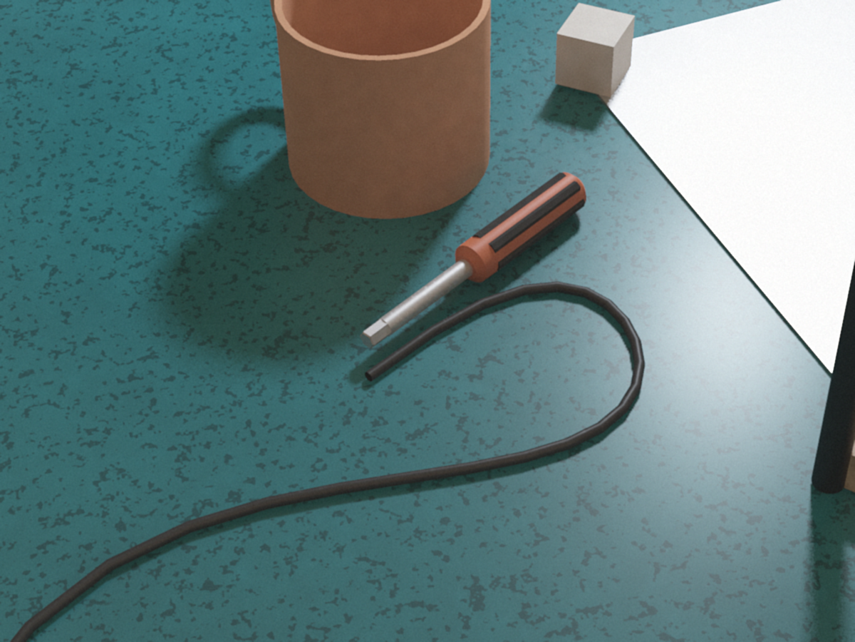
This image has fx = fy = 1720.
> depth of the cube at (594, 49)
Roughly 77.6cm.
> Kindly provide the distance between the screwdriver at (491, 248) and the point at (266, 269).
Close to 9.4cm.
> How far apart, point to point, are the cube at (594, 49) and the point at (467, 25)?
Somewhere around 6.7cm.
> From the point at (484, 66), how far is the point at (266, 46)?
Close to 15.5cm.
